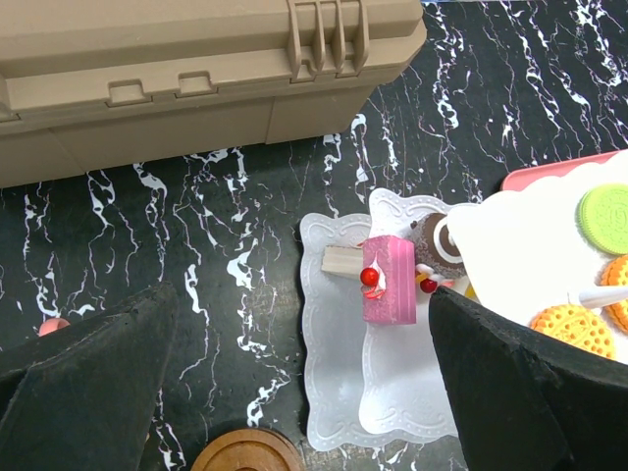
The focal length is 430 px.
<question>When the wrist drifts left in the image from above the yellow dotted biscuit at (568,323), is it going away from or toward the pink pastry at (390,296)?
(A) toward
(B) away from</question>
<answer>(A)</answer>
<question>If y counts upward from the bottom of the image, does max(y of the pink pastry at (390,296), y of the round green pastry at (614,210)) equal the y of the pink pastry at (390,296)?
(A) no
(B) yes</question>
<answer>(A)</answer>
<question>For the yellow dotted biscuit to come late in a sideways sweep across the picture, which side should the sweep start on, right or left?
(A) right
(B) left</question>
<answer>(B)</answer>
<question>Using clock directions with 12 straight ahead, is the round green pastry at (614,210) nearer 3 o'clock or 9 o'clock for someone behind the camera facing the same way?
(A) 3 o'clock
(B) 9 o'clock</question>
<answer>(A)</answer>
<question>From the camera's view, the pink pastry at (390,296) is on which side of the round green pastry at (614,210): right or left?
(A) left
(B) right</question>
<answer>(A)</answer>
